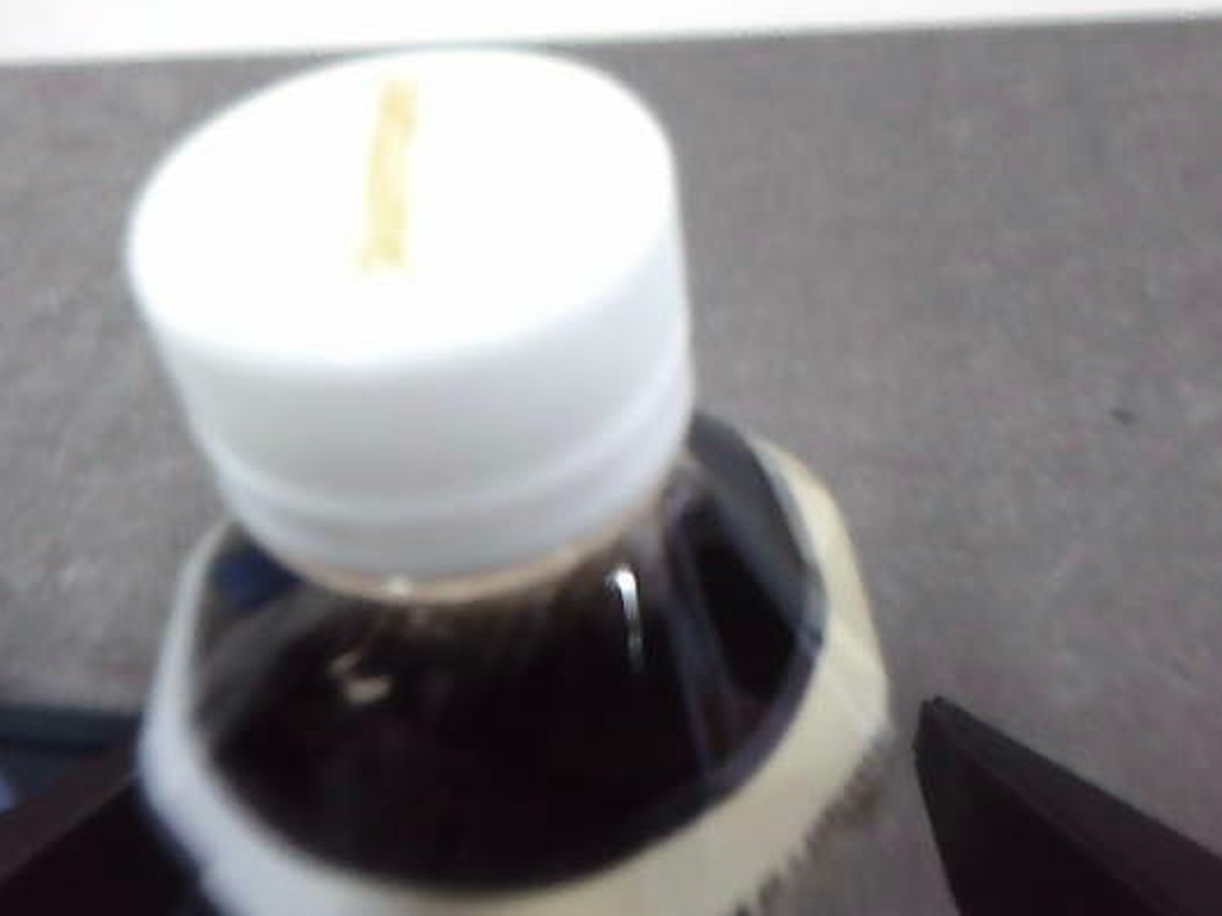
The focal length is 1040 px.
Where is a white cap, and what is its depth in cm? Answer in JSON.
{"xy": [413, 302], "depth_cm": 5.5}
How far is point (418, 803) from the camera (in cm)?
6.9
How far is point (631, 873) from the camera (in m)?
0.070
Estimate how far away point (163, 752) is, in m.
0.082
